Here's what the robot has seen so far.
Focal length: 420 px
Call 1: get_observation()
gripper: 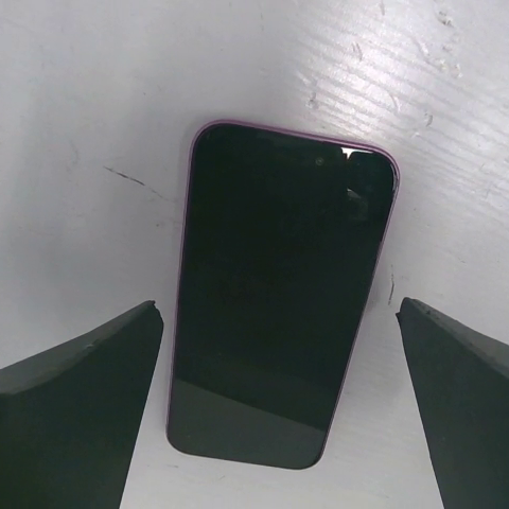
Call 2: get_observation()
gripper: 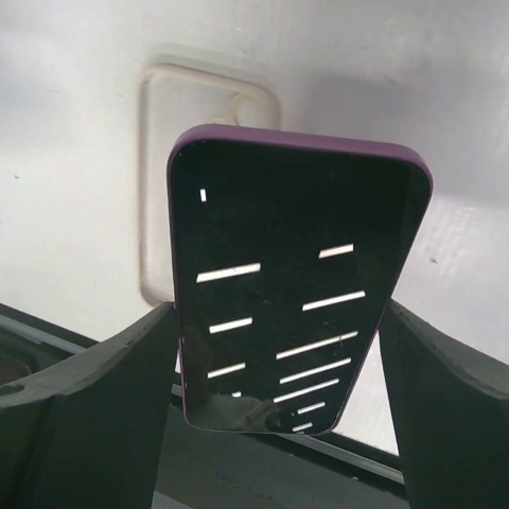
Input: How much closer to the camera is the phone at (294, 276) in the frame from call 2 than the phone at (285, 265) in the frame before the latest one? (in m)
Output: 0.024 m
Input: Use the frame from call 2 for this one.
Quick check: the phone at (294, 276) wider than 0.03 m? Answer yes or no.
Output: yes
